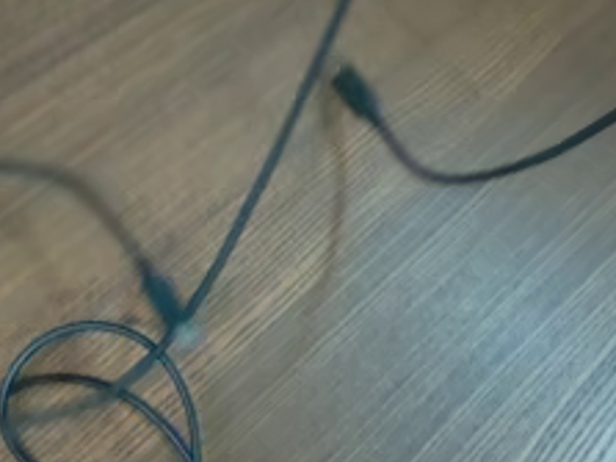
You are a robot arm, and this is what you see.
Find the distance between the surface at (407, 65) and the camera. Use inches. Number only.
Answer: 18.3
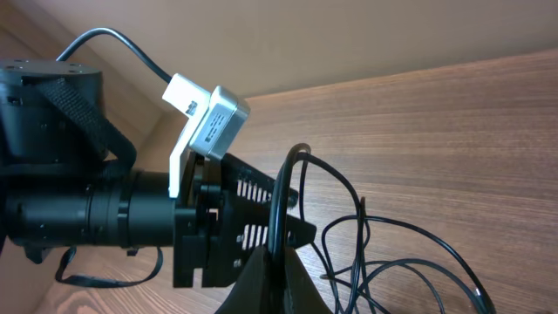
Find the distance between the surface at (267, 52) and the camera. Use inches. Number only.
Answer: 24.2
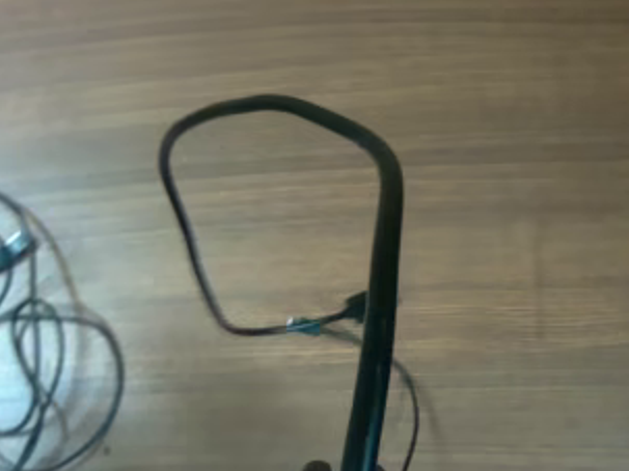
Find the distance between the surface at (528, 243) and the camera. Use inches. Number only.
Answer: 19.8
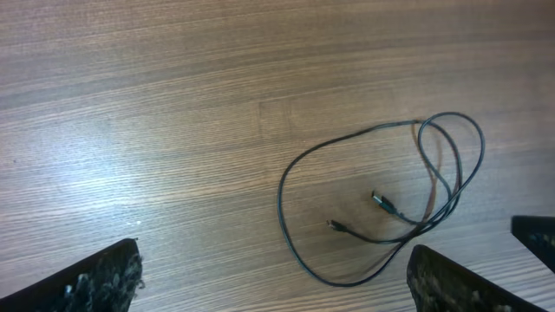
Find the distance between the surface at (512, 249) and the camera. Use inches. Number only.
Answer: 13.5
